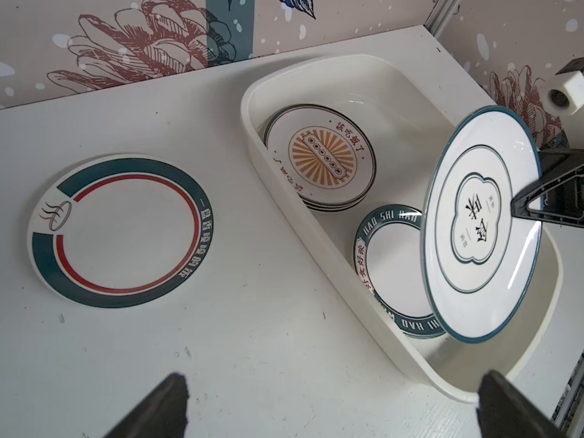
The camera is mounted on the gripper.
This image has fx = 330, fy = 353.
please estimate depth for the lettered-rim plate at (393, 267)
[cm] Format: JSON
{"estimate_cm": 46.1}
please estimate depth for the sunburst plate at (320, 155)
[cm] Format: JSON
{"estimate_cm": 50.8}
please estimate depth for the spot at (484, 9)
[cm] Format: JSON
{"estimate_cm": 73.6}
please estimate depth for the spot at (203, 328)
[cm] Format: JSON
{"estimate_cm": 38.4}
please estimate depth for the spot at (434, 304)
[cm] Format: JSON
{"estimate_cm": 23.1}
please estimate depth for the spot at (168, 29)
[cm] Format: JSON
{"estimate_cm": 49.6}
